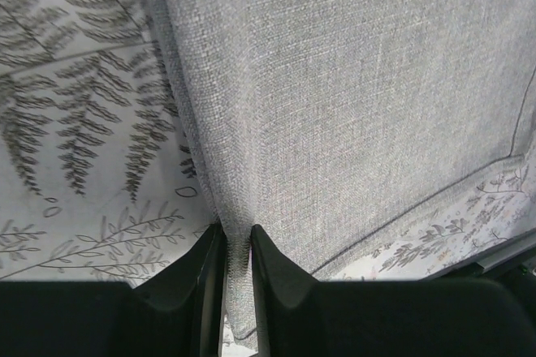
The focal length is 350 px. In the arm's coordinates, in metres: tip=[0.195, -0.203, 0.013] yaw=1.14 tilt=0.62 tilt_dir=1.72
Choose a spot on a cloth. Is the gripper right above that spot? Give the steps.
Cloth: pixel (346, 84)
Going straight down, the gripper lands at: (236, 227)
Gap right in the image ~ 0.056 m
Gap up in the image ~ 0.052 m
Image right, in the arm's axes = (cos(yaw), sin(yaw)) = (cos(1.14), sin(1.14)) = (0.418, 0.909)
Image up, in the arm's axes = (-sin(yaw), cos(yaw)) = (-0.909, 0.418)
Move = gap right * image right + gap up * image up = 0.056 * (0.418, 0.909) + 0.052 * (-0.909, 0.418) = (-0.024, 0.073) m
New position = tip + move = (0.195, -0.203) + (-0.024, 0.073) = (0.171, -0.130) m
Distance to move = sqrt((-0.024)**2 + 0.073**2) = 0.077 m
Lined up (within 0.02 m)? 0.077 >= 0.02, so no
